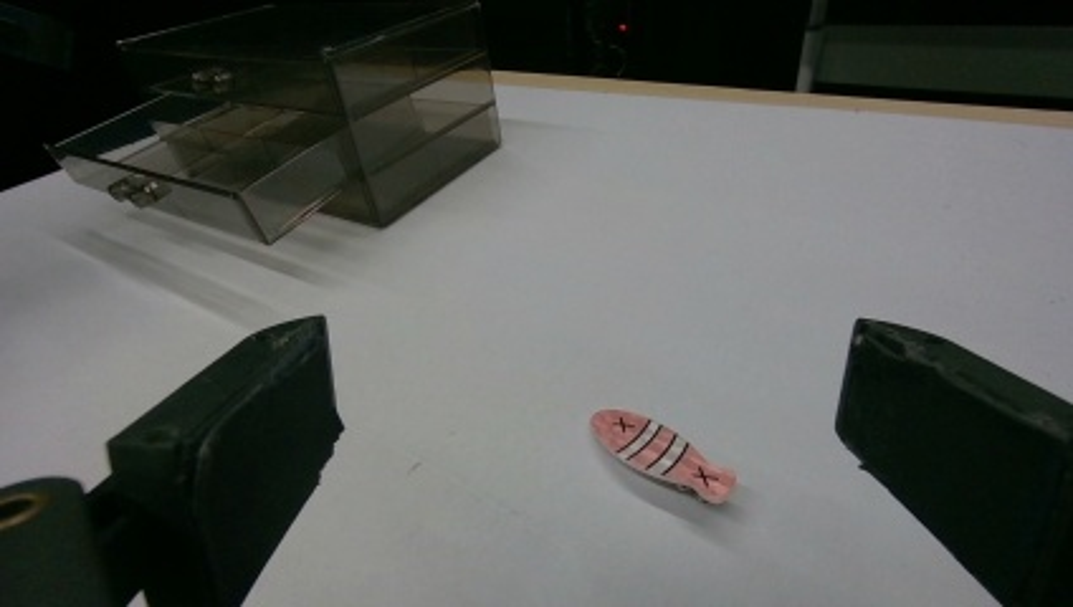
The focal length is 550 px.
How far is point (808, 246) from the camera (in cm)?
27.0
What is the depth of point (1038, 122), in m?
0.345
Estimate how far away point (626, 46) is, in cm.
146.3
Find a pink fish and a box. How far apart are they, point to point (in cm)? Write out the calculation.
Pink fish: at (649, 448), depth ~ 18.4 cm
Box: at (317, 110), depth ~ 30.5 cm
Difference across the image ~ 22.3 cm
Depth difference = 30.5 - 18.4 = 12.1 cm
Straight-line distance = sqrt(difference across the image**2 + depth difference**2) = sqrt(22.3**2 + 12.1**2) = 25.4 cm
